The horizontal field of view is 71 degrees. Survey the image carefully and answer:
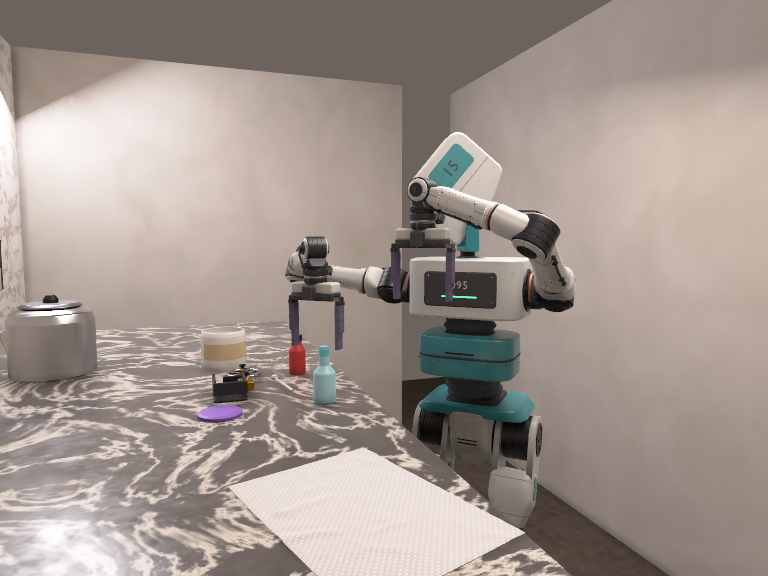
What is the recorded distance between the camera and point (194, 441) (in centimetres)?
117.2

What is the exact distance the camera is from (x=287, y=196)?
336.8cm

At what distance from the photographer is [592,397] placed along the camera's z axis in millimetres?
2497

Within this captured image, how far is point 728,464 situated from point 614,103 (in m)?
1.496

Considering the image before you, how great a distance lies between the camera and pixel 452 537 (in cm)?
78.9

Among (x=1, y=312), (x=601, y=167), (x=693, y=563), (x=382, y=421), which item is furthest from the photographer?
(x=1, y=312)

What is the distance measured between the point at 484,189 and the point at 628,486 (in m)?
1.601

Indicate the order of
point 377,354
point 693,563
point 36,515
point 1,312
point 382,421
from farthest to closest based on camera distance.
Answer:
1. point 377,354
2. point 1,312
3. point 693,563
4. point 382,421
5. point 36,515

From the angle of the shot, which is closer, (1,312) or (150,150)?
(1,312)

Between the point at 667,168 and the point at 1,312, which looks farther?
the point at 1,312

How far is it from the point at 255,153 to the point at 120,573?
2.878 m

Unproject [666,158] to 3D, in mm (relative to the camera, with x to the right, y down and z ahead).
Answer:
(1091, -500, 2067)

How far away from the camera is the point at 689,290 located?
6.522ft

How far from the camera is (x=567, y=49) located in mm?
2590

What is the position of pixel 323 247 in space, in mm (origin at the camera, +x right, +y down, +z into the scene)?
(-160, -107, 1412)

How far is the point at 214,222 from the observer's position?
3.237 metres

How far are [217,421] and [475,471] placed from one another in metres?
2.137

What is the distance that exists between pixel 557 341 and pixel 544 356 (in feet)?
0.472

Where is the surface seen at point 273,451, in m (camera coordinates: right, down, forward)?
(-0.230, 0.341, 1.115)

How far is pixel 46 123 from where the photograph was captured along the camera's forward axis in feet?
9.545

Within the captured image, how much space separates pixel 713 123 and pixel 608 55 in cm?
66.0

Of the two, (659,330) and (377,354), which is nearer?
(659,330)

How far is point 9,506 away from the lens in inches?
34.84
